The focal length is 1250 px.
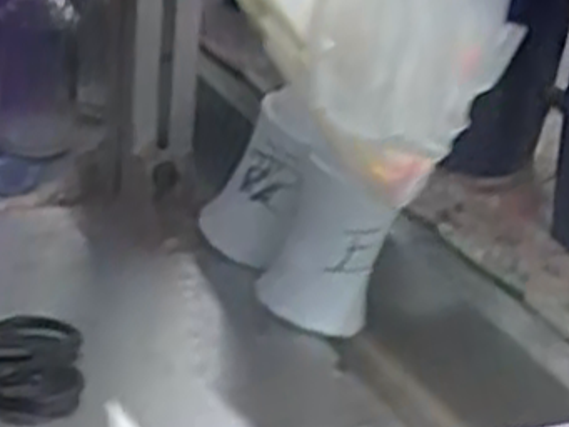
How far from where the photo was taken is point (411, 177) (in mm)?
463

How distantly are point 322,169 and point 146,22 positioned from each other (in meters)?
0.124

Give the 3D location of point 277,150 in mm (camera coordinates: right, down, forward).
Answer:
(-4, -35, 705)

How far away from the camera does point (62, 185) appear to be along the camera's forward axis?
77.4cm

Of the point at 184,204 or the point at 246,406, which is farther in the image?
the point at 184,204

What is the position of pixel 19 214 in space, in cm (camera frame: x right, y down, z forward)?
(-15.6, 0.0, 72.6)

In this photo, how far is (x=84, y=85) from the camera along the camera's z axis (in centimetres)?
83.9

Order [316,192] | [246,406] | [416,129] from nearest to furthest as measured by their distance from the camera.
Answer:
[416,129] < [246,406] < [316,192]

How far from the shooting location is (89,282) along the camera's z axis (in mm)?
686

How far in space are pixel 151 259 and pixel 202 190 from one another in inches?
2.12

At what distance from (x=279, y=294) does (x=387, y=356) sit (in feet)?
0.217

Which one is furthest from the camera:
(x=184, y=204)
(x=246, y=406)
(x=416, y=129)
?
(x=184, y=204)

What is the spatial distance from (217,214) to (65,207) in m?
0.096

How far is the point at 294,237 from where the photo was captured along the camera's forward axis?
67.3 cm

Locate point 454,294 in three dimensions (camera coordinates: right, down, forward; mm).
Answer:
(90, 43, 674)

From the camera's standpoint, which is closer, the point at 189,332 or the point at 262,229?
the point at 189,332

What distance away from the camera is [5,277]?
0.674m

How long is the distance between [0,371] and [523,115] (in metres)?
0.366

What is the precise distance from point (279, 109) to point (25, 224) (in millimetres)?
161

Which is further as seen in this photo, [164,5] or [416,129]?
[164,5]

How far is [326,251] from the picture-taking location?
2.155ft

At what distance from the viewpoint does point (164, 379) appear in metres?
0.605

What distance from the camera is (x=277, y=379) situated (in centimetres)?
61.5
